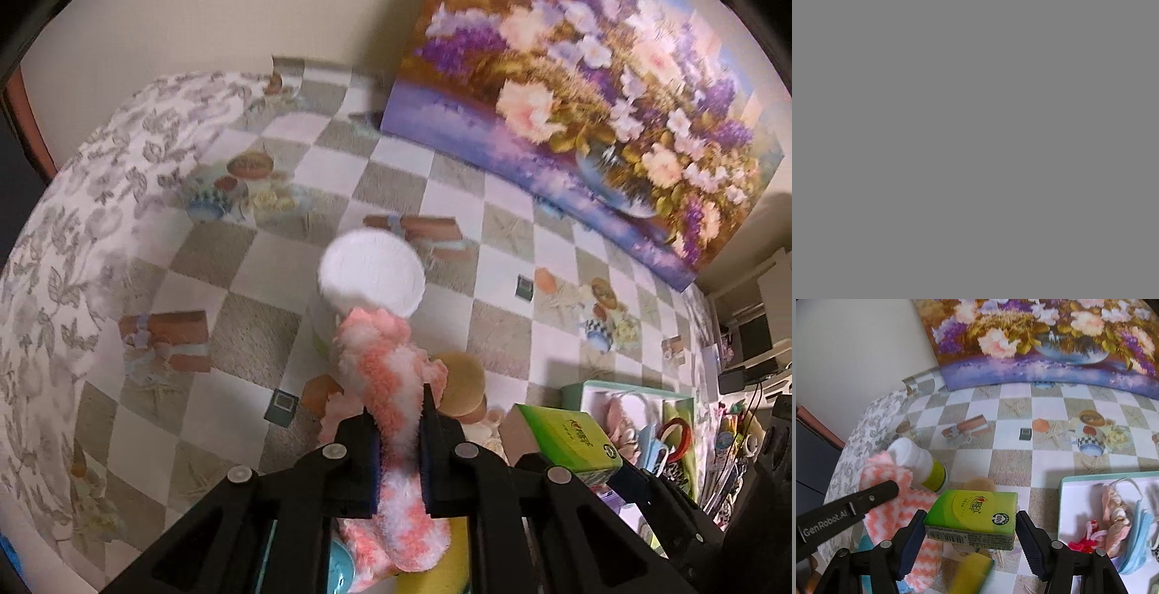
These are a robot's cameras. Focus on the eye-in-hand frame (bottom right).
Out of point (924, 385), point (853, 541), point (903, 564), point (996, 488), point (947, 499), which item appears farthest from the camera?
point (924, 385)

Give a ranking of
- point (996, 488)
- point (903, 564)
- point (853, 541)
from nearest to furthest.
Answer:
point (903, 564) → point (996, 488) → point (853, 541)

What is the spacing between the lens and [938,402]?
15.63 inches

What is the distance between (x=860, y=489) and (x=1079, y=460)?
0.920 feet

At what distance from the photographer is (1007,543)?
0.084m

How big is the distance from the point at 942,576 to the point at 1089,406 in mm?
384

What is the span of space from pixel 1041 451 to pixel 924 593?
0.957 ft

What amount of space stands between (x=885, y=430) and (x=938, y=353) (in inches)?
10.36

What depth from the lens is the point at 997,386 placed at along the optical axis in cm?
35.4

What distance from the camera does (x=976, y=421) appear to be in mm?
313

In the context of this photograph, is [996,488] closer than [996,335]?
Yes

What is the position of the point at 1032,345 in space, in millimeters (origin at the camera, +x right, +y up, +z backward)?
(112, 211, -271)

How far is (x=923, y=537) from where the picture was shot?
0.303 ft

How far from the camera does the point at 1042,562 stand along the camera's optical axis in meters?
0.058

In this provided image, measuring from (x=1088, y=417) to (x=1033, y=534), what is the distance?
0.843 ft

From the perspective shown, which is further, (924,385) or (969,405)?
(924,385)

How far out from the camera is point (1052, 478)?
20.9cm

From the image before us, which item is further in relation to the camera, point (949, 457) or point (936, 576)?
point (949, 457)

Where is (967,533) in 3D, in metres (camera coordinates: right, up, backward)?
(-0.006, -0.053, -0.088)

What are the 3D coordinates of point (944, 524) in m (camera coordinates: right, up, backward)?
(-0.021, -0.049, -0.094)

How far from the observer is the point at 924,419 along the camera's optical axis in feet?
1.236

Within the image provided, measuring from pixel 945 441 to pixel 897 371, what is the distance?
39.7cm

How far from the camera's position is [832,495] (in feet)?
1.240
